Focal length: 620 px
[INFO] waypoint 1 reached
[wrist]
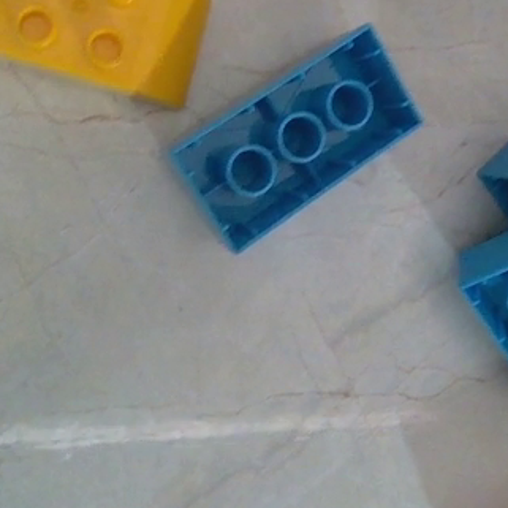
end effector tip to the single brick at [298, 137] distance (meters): 0.093
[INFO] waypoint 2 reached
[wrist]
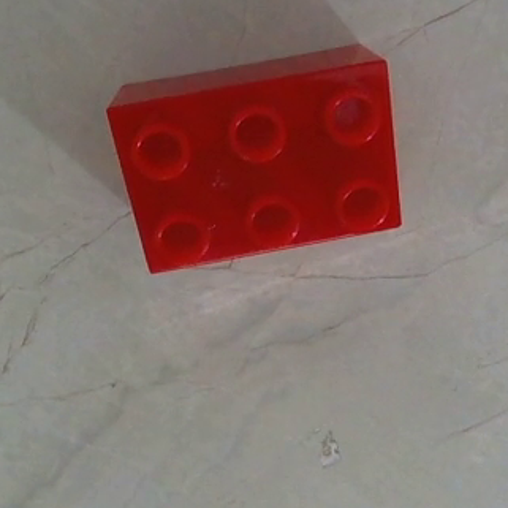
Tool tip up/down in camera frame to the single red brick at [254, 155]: up
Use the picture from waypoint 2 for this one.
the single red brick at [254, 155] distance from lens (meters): 0.105
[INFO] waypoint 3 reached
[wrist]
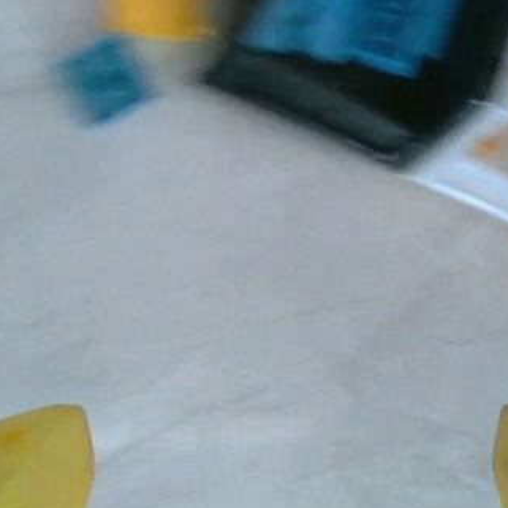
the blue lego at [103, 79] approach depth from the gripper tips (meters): 0.194
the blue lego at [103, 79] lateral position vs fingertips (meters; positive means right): -0.079
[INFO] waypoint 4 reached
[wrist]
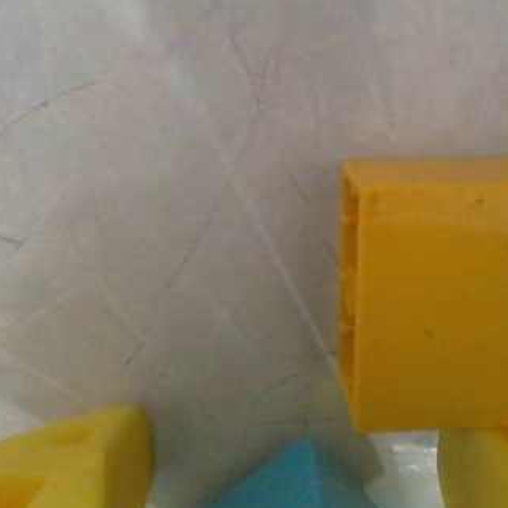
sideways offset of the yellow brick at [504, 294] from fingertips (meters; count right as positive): 0.025
